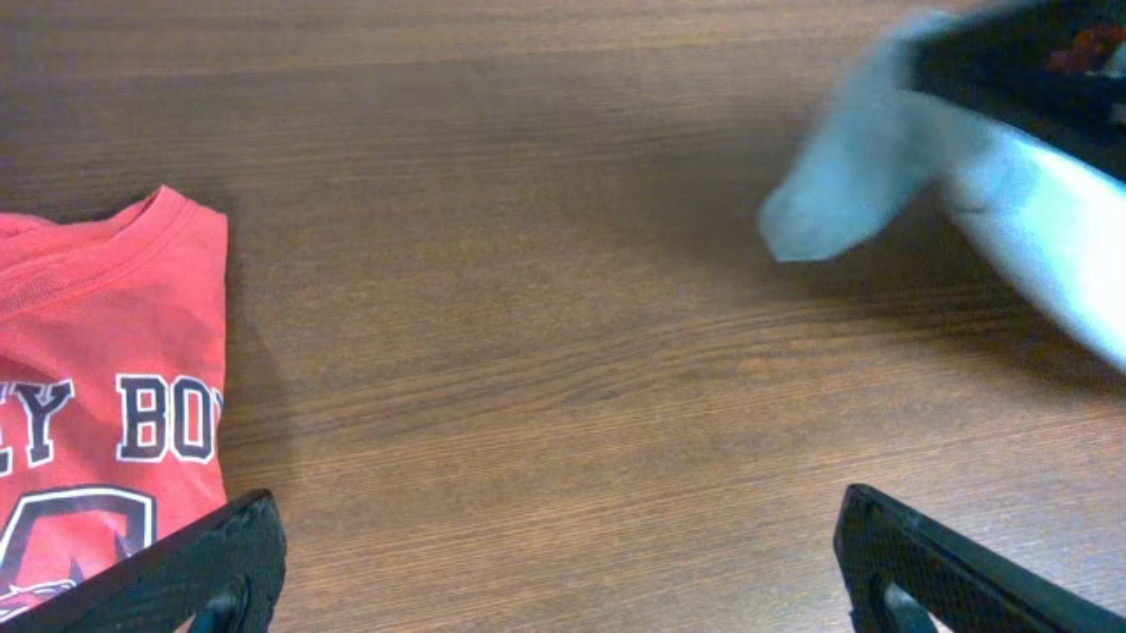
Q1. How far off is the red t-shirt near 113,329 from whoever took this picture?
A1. About 11 inches.

